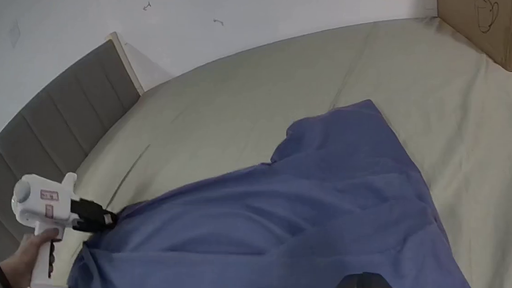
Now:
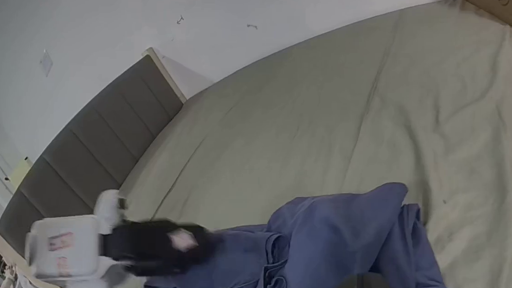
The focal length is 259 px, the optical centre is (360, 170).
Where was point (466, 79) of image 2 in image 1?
[432, 114]
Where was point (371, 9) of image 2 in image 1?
[344, 18]
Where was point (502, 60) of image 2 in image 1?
[474, 95]
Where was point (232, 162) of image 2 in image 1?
[171, 179]
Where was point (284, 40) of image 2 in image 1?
[250, 40]
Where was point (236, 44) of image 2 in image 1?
[200, 39]
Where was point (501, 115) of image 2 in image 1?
[466, 165]
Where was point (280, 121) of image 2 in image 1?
[226, 138]
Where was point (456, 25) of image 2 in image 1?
[430, 48]
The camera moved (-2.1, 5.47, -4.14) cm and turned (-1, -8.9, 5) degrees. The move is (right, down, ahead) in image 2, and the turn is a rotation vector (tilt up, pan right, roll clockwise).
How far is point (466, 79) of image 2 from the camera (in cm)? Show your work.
In image 1: (432, 114)
Lens distortion: too large to triangulate
Estimated depth ≈ 43.3 cm
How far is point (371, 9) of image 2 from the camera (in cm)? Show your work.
In image 1: (344, 18)
Lens distortion: too large to triangulate
Estimated depth ≈ 99.6 cm
